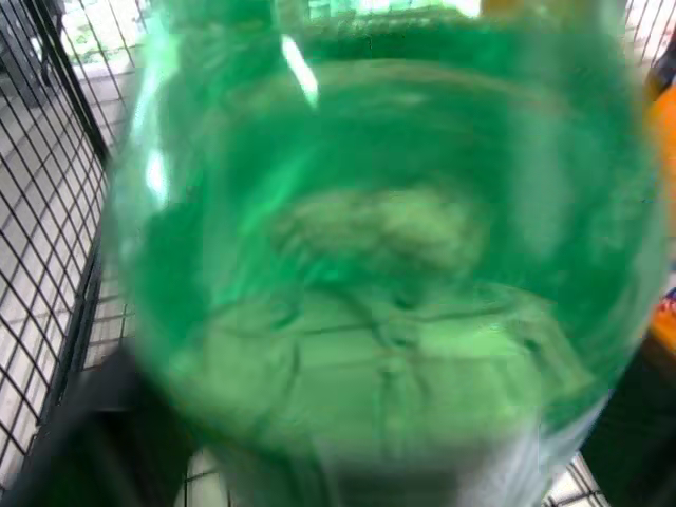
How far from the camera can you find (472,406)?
0.244 ft

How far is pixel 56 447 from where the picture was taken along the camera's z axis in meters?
0.061

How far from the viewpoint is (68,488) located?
6.3cm

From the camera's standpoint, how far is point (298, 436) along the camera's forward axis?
0.072 meters

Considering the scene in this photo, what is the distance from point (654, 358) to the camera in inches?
2.65

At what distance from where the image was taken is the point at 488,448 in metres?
0.073

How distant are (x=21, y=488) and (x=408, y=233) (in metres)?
0.099

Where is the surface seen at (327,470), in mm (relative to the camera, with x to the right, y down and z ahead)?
(-2, 38, 73)

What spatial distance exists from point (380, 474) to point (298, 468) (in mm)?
15

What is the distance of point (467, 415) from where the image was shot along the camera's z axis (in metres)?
0.073

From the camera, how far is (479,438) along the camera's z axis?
7.2 cm

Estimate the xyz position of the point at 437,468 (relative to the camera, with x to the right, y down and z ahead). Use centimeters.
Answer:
(1.7, 3.7, 7.1)
